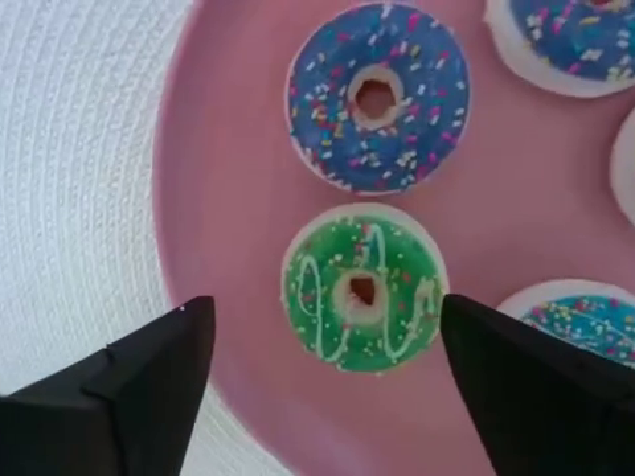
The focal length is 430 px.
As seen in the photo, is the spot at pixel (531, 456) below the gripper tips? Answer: yes
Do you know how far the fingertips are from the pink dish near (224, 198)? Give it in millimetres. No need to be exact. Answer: 47
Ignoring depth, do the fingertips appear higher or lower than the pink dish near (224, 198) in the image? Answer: lower
